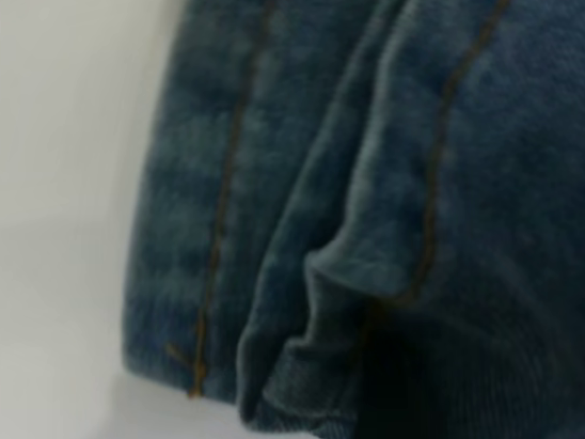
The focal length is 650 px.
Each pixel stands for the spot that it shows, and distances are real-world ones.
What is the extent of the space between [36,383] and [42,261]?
27 mm

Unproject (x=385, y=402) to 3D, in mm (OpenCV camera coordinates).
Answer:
(14, 28, 99)

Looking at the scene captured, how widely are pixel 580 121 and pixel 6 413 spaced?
5.23 inches

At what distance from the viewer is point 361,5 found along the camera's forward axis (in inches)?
5.09

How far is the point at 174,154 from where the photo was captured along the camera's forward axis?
0.439ft

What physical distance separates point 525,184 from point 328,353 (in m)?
0.049

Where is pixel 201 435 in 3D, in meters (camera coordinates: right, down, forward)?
(-0.020, 0.046, 0.140)

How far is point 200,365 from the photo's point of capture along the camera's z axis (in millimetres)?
135

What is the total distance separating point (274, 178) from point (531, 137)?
0.049 meters

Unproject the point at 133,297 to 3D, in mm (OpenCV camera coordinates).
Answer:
(-33, 16, 136)

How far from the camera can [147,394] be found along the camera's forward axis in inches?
5.53

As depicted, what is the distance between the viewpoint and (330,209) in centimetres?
13.0

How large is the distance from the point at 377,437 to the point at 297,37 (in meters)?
0.079

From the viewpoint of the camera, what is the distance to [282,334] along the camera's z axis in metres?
0.130

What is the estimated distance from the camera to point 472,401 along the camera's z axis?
0.123 m

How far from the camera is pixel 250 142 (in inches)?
5.21

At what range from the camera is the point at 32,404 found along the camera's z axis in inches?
5.64

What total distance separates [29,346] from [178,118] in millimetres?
60
